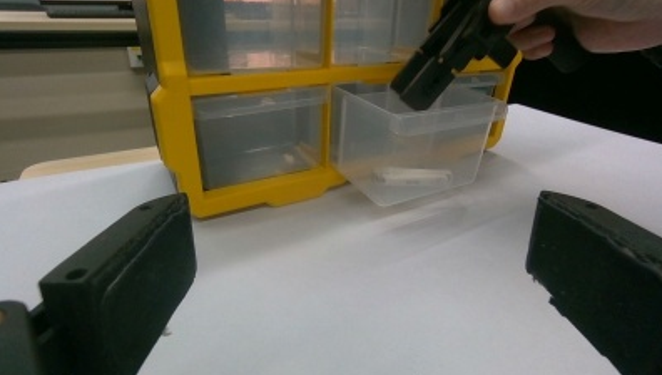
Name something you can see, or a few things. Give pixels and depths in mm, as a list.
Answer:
- pale strip (413,174): 303 mm

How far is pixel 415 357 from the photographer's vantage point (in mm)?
205

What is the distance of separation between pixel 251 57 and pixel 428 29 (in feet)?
0.555

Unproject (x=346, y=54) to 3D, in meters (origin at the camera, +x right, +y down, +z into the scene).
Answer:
(0.014, -0.120, 0.326)

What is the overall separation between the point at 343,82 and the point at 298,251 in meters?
0.155

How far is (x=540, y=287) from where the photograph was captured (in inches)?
10.01

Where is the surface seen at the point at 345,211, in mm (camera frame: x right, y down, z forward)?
(13, 22, 335)

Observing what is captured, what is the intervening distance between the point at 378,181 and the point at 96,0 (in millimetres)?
1486

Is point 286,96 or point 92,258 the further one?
point 286,96

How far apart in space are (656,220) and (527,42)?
0.212 m

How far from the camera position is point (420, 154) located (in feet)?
0.966

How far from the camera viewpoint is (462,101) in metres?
0.343

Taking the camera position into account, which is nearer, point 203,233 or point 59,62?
point 203,233

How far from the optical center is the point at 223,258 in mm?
271

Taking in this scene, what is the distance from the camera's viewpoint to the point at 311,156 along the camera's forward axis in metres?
0.349

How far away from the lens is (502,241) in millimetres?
304

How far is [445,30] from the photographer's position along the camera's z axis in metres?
0.310

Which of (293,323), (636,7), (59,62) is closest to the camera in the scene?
(293,323)
